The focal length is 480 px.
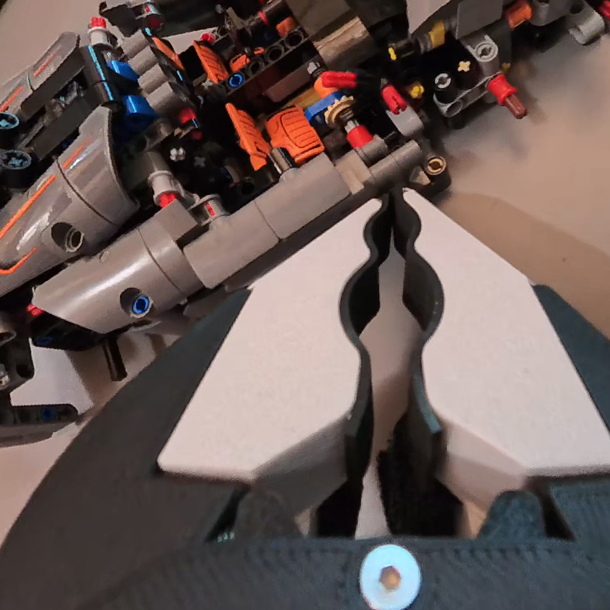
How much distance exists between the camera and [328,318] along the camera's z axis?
89 millimetres

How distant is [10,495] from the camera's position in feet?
0.698

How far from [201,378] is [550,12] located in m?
0.152

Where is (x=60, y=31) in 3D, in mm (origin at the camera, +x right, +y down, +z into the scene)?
(-123, -143, 261)

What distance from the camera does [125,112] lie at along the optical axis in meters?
0.145

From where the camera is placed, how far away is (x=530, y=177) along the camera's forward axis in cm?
14.8

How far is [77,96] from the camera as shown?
0.148m

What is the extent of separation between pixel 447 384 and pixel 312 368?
0.022m

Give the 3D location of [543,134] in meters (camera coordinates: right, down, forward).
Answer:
(0.083, -0.059, 0.148)

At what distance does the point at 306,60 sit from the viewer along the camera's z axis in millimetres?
156

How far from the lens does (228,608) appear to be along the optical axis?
0.053m

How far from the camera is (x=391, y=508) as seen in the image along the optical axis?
15.2 centimetres

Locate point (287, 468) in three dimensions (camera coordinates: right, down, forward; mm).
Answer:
(-1, 21, 70)

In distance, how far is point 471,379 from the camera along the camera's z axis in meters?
0.074
